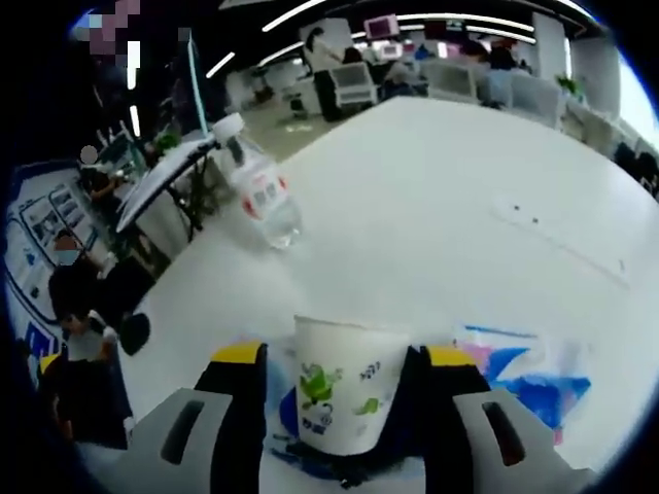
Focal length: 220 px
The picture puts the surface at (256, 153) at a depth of 19.4 centimeters.
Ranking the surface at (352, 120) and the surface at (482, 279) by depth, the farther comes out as the surface at (352, 120).
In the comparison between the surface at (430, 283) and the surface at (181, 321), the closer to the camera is the surface at (430, 283).
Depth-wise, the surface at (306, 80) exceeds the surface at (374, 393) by 287.3 centimeters.
